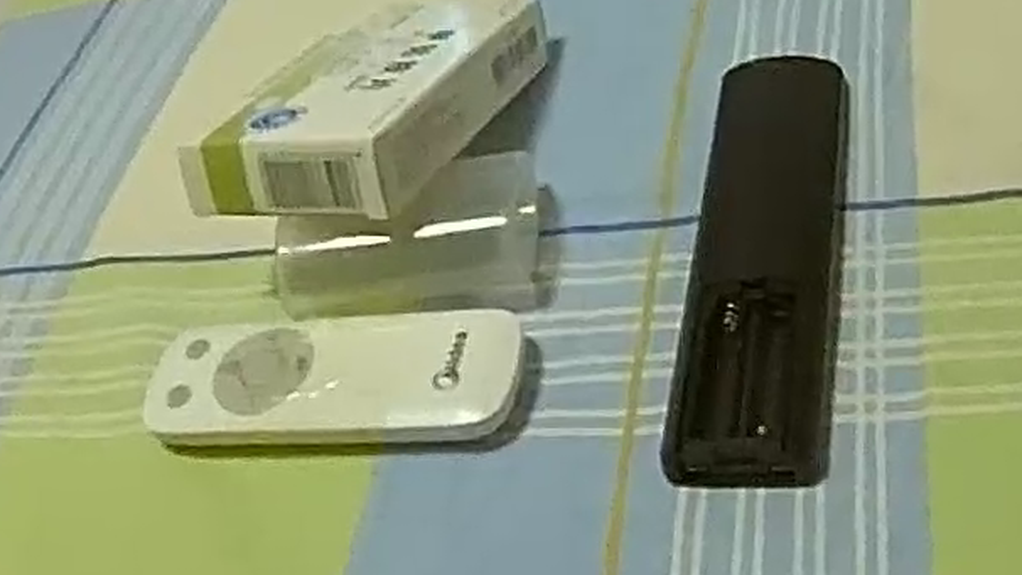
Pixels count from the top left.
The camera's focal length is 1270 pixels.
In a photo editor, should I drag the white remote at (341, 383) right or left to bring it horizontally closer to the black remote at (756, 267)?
Right.
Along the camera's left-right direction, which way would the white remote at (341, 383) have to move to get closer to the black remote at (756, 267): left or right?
Right.
